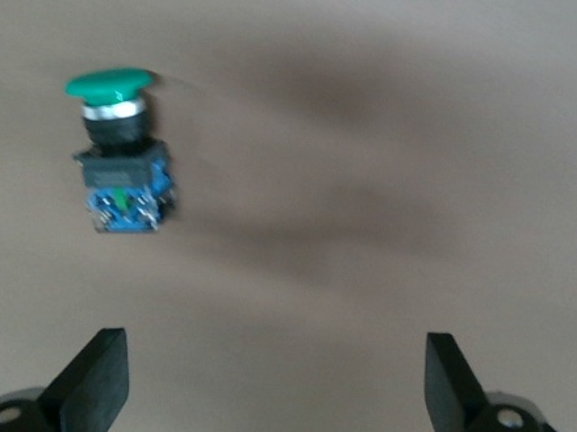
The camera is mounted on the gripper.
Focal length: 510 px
Operator: which way to nudge the arm for the button @ 117,156, left or right
A: left B: right
Robot: A: left
Operator: gripper pushed 4 cm where it points... still short of the button @ 117,156?
A: No B: Yes
Robot: B: Yes
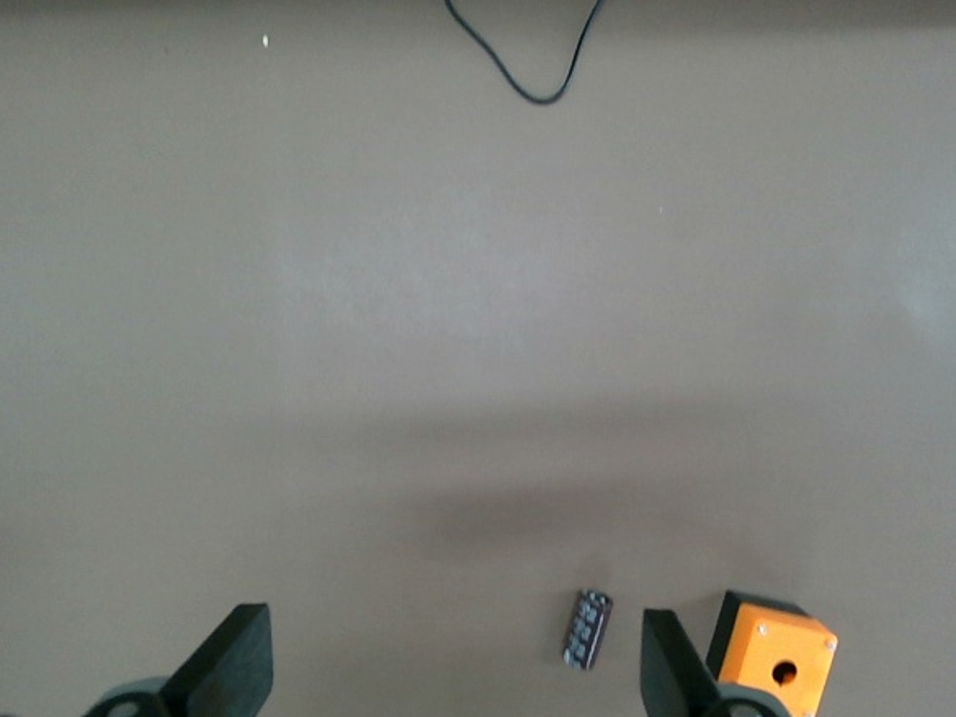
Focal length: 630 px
Operator: which way to nudge the arm for the orange box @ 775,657, left or right
A: right B: left
Robot: A: right
Operator: gripper pushed 72 cm where it points... still short of the orange box?
A: No B: Yes
Robot: A: No
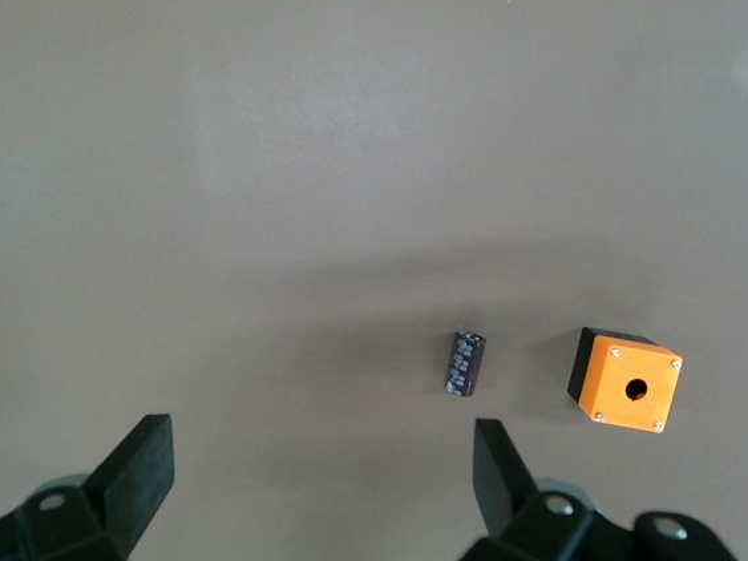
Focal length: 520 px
Operator: which way to nudge the arm for the orange box @ 627,383, left or right
A: right B: left
Robot: A: right
Operator: gripper pushed 10 cm where it points... still short of the orange box @ 627,383?
A: No B: Yes
Robot: B: Yes
